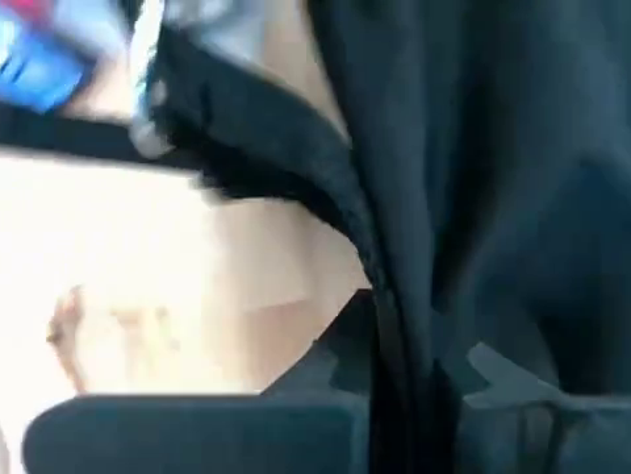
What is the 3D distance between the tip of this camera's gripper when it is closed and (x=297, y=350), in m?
0.13

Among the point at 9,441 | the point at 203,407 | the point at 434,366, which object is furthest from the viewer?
the point at 9,441

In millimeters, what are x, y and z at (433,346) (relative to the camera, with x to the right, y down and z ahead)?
(20, 19, 72)

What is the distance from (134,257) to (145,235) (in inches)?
0.49

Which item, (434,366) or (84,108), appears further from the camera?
(84,108)

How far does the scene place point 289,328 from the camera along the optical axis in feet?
0.77

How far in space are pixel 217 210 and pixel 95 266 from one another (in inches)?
2.56

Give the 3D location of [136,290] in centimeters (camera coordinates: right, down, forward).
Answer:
(-8.8, 2.6, 21.8)

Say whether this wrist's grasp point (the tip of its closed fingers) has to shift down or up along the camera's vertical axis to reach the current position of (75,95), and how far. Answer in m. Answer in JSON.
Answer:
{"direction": "up", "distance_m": 0.092}

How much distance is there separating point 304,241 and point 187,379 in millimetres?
94

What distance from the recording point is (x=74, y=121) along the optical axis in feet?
0.72

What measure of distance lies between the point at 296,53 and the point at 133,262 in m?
0.15

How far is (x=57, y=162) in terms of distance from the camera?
221 mm

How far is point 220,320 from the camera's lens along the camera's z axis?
0.23m

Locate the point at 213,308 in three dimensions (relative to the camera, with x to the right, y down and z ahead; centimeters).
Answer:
(-5.2, 3.7, 22.5)

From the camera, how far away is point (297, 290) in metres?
0.24

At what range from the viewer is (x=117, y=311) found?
21.4cm

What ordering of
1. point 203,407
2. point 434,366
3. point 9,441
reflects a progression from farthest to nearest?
point 9,441 → point 434,366 → point 203,407

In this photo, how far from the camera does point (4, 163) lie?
21.5 centimetres

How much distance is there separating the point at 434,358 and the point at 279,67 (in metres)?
0.23

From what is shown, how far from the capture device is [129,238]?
0.728ft

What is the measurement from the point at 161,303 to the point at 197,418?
0.20 meters

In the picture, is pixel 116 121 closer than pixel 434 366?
No

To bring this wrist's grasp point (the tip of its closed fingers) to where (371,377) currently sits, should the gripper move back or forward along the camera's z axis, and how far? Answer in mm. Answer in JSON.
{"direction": "back", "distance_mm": 45}

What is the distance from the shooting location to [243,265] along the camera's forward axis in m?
0.23

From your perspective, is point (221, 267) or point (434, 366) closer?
point (434, 366)

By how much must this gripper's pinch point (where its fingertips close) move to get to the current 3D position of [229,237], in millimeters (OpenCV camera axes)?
(-65, -19, 127)
